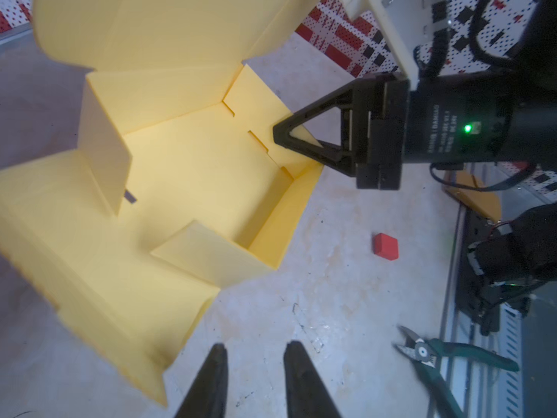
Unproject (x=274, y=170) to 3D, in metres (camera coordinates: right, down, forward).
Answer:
(-0.005, -0.035, 0.251)

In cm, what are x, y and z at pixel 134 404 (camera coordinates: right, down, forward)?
(-13.3, 16.9, 22.3)

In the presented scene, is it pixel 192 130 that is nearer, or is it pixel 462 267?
pixel 192 130

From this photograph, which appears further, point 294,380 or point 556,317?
point 556,317

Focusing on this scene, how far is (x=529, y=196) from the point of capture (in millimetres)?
639

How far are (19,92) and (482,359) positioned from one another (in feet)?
2.300

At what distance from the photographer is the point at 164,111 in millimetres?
172

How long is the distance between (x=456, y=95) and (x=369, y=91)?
5.2 cm

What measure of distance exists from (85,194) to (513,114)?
0.235 meters

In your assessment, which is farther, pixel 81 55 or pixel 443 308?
pixel 443 308

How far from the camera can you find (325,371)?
0.302 meters

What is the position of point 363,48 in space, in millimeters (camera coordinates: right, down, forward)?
(194, -349, 619)

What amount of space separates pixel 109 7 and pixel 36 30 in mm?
22

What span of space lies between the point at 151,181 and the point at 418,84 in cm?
18.5

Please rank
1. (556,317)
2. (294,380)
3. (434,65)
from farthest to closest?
1. (556,317)
2. (434,65)
3. (294,380)

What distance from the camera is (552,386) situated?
16.45 inches

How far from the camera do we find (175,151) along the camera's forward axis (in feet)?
0.602

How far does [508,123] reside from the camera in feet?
0.551

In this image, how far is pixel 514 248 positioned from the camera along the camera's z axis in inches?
15.55

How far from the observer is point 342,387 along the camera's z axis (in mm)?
302

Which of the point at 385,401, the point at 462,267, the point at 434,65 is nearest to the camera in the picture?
the point at 434,65

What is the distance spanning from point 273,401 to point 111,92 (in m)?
0.295

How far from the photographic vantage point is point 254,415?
25.6cm
